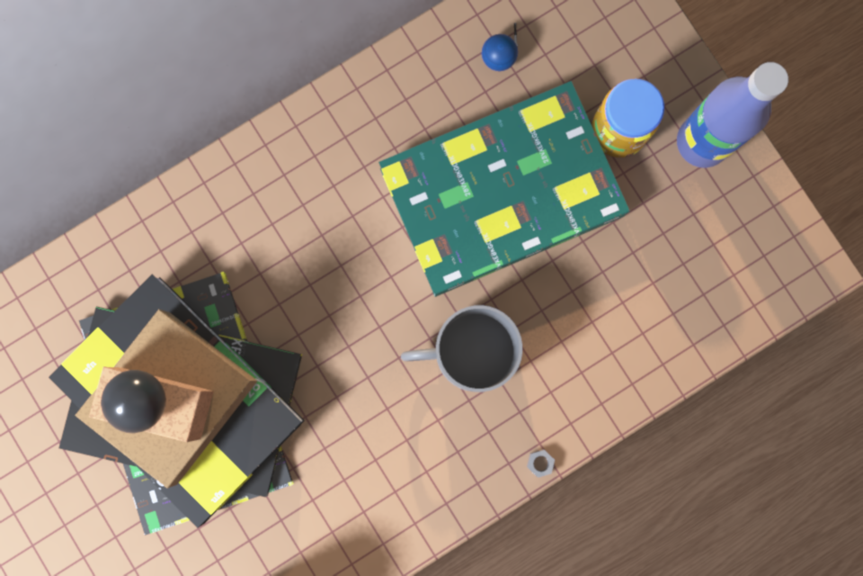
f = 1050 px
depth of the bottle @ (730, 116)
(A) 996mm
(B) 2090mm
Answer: (A)
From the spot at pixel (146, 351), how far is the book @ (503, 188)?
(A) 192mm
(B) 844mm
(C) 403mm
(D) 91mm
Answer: (C)
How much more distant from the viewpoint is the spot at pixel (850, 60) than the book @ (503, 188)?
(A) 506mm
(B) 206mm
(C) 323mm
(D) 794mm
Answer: (D)
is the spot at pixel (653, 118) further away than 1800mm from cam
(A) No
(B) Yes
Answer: (A)
